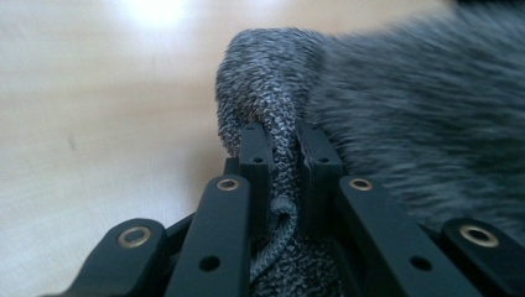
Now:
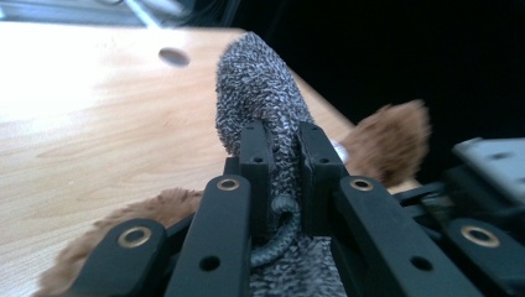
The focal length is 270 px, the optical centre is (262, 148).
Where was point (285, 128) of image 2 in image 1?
moved
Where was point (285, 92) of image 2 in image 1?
moved
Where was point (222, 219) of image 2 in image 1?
on the gripper
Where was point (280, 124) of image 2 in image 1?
moved
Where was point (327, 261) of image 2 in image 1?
moved
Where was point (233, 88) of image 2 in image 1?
moved
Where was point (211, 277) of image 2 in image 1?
on the gripper
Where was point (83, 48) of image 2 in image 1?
out of view
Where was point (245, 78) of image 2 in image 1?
moved
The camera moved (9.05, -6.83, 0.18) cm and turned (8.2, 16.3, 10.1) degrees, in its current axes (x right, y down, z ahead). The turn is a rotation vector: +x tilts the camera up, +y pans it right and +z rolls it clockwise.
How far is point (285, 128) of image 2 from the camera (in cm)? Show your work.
Same point in image 1: it moved, so can't triangulate
Depth by eye ~ 10.8 cm
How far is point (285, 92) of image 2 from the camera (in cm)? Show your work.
Same point in image 1: it moved, so can't triangulate
Depth by eye ~ 12.2 cm
